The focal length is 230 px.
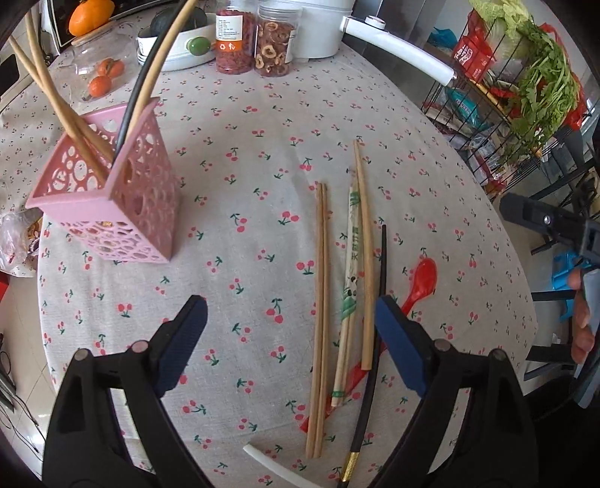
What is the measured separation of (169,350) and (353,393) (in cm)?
14.0

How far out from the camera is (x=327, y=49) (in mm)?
306

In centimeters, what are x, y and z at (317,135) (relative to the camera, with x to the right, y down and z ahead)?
(3.2, -11.5, 24.5)

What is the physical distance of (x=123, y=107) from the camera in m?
0.099

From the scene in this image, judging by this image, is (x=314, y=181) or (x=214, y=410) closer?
(x=214, y=410)

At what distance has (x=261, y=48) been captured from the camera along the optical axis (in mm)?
246

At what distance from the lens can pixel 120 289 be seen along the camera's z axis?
0.147m

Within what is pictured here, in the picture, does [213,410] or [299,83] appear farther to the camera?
[299,83]

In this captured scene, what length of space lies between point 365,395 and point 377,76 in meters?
0.495

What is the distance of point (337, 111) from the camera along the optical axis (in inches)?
10.70

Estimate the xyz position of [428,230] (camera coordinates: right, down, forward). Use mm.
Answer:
(147, -6, 212)

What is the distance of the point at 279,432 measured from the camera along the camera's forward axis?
0.121 m

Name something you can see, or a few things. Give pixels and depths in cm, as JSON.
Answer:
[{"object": "black chopstick", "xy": [383, 266], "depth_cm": 18.5}, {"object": "pink perforated holder", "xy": [112, 210], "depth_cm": 8.8}, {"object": "jars", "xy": [272, 45], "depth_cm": 23.9}, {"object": "single longer wooden stick", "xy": [365, 255], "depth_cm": 18.4}, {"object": "cherry-print tablecloth", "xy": [240, 158], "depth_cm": 21.5}]

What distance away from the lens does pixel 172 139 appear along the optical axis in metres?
0.212

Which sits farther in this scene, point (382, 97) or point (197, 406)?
point (382, 97)

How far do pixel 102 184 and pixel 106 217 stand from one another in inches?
2.46

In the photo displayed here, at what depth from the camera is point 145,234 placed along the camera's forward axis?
0.120m

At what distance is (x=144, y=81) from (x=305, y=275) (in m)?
0.174
